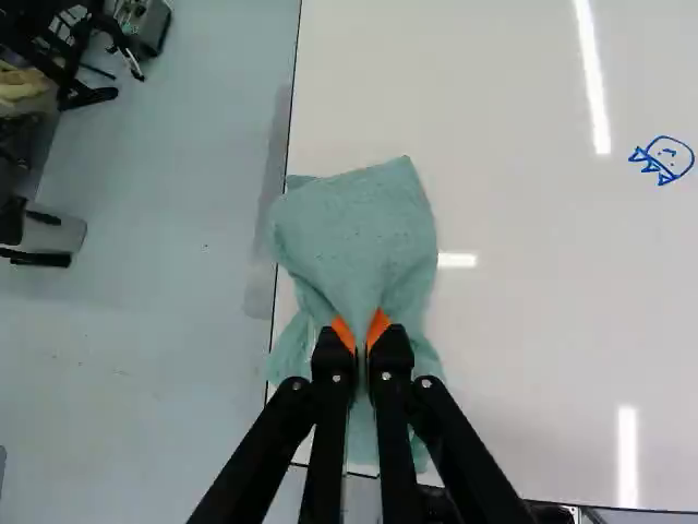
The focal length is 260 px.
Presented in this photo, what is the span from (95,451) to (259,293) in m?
1.114

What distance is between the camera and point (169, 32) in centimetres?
162.6

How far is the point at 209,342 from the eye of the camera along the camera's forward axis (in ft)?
3.739

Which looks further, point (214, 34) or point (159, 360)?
point (214, 34)

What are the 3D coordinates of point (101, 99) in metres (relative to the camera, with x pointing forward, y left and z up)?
(1.668, 1.706, 1.140)

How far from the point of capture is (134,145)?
4.926 ft

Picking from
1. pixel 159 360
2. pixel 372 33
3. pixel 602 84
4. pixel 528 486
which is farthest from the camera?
pixel 159 360

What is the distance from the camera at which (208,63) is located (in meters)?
1.473

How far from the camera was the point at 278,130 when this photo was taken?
126.1 cm

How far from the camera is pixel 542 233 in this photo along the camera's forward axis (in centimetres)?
20.9

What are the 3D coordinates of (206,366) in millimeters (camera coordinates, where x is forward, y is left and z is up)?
(1121, 657, -407)

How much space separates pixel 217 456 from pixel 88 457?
2.474ft

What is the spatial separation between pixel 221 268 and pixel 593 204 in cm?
128.7

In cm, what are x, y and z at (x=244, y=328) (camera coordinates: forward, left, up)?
(111.2, 48.7, -24.0)

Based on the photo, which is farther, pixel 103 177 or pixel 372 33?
pixel 103 177

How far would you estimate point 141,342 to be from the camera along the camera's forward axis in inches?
48.29

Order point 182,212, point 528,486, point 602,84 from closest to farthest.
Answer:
point 528,486, point 602,84, point 182,212

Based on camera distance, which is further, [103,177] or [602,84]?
[103,177]

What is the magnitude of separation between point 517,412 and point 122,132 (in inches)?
89.55

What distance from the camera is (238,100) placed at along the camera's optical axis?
1362 mm

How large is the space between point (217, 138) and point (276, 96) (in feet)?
1.226

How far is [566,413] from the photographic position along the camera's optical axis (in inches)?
7.19

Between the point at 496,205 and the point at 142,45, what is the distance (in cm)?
235.4
